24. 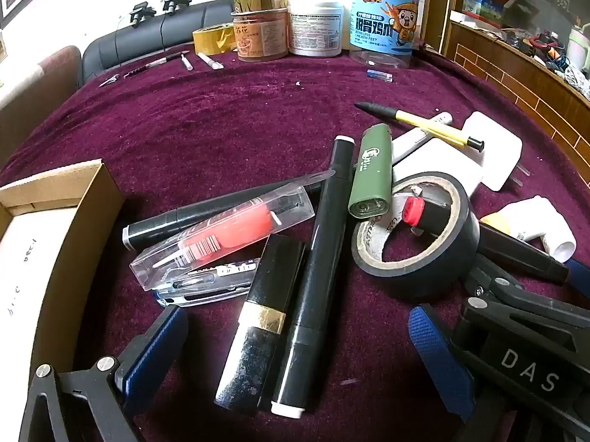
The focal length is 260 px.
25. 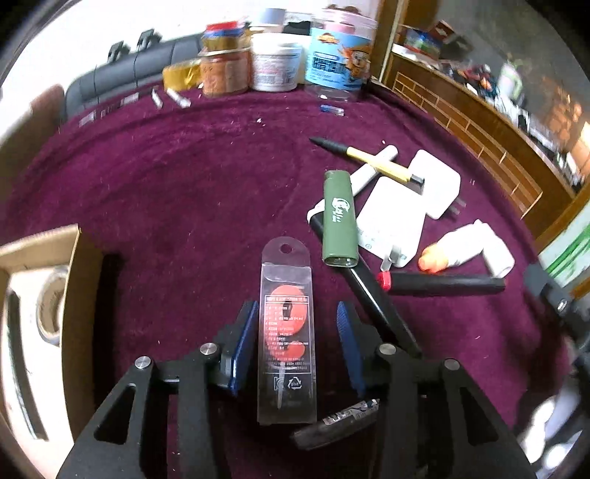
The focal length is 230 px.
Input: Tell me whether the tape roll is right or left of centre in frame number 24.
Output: right
